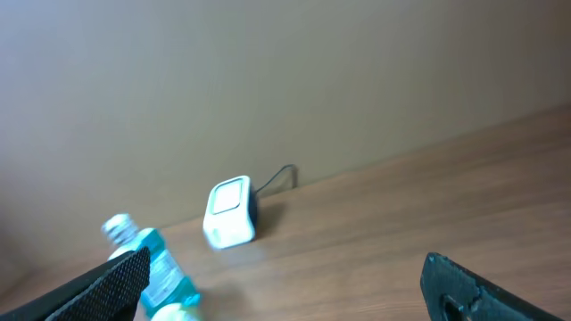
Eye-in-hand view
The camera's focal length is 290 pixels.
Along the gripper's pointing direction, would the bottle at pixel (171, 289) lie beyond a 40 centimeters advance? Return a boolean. False
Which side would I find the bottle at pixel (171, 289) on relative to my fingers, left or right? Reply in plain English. The lateral correction needed for the bottle at pixel (171, 289) is to the left.
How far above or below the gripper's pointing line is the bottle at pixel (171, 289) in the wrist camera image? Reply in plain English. On the wrist cam picture, the bottle at pixel (171, 289) is away from where the fingers aim, vertically, by 27.5 centimeters down.
